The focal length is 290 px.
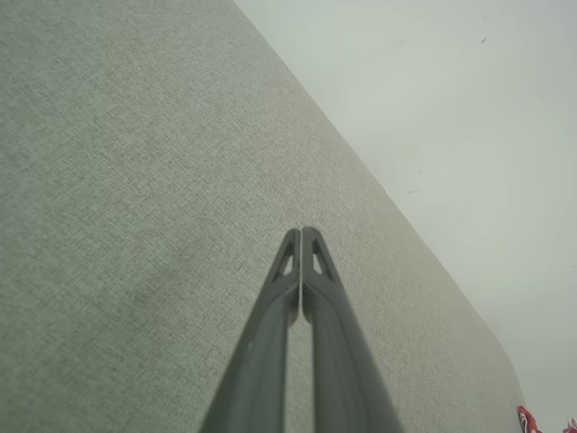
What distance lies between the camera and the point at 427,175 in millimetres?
629

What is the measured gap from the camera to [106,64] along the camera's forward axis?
184 mm

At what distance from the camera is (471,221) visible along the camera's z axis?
2.155 feet

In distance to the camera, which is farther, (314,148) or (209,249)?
(314,148)

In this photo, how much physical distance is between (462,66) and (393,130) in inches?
6.22

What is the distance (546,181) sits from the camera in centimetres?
57.1

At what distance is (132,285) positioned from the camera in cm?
14.0

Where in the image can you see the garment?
(524, 420)

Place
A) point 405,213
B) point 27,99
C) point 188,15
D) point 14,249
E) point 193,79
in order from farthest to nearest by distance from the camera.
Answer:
point 405,213 → point 188,15 → point 193,79 → point 27,99 → point 14,249

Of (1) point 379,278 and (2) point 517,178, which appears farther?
(2) point 517,178

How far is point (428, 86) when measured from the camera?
54.4cm

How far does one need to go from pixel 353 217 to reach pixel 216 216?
0.173m

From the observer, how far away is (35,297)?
11.4 cm

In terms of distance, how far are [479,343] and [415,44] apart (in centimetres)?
52.3

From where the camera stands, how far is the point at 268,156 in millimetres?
258

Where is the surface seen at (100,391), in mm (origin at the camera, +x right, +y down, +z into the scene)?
(-76, 71, 114)

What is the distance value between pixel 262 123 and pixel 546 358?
1.111 m

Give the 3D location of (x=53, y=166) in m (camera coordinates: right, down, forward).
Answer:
(-0.111, -0.024, 0.137)
